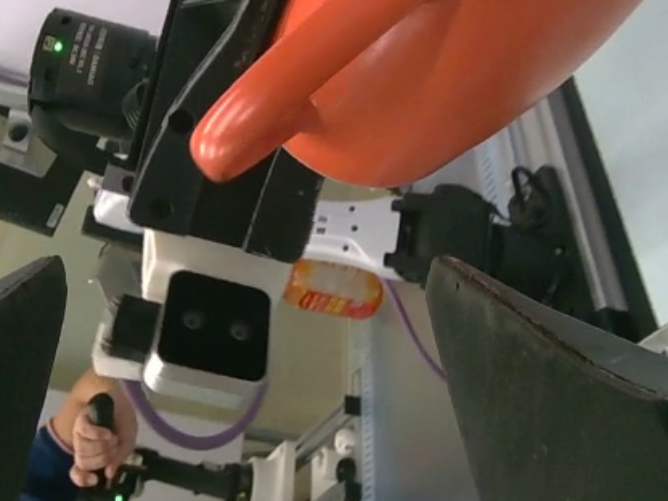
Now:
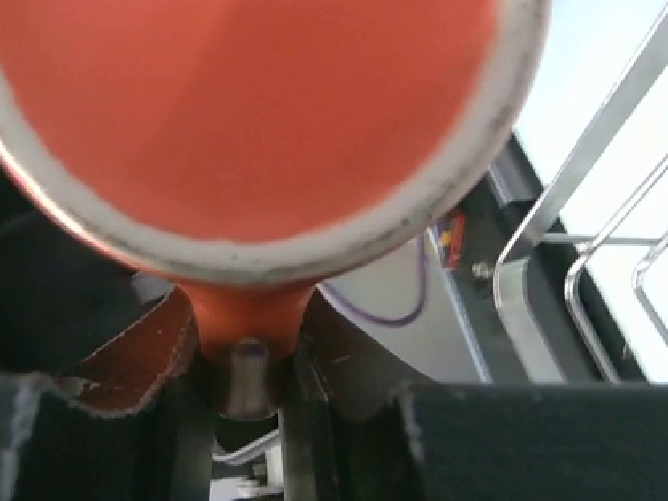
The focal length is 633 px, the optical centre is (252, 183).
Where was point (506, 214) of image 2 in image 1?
[612, 319]
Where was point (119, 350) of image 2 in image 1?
on the gripper
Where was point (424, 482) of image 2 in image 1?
on the gripper
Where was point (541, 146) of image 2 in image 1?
out of view
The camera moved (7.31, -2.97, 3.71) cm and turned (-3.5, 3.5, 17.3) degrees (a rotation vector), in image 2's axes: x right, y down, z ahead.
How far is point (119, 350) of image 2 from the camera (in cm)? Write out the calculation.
Match in image 1: it moves with the camera, so can't triangulate
Estimated depth ~ 8.3 cm
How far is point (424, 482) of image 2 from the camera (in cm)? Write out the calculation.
Match in image 1: it moves with the camera, so can't triangulate
Estimated depth ~ 3.1 cm
